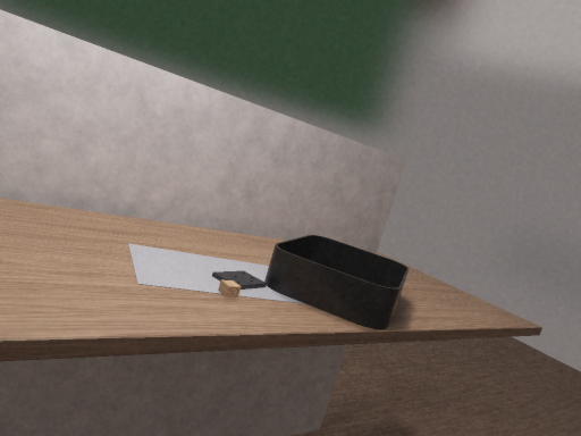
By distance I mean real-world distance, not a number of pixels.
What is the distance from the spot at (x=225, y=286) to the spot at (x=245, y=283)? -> about 8 cm
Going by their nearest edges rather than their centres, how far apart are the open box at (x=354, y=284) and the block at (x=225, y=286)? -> about 12 cm
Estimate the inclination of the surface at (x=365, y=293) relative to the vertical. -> about 0°
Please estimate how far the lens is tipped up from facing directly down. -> about 83°
